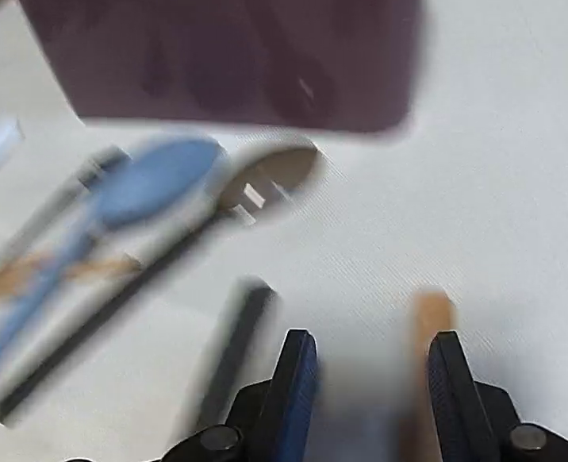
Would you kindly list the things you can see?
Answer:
Spoons, stick-like handles, a dark purple object and gripper fingers.
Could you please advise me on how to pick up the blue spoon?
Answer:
Please grip it gently by its handle, taking care not to disturb the items beside it.
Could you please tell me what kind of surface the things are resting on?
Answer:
A plain, pale surface.
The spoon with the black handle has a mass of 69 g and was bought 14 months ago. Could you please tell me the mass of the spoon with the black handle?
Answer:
The spoon with the black handle has a mass of 69 g.
How much is the distance from point (181, 225) to point (148, 279)? (Unit: inches)
Answer:
They're about 1.0 inches apart.
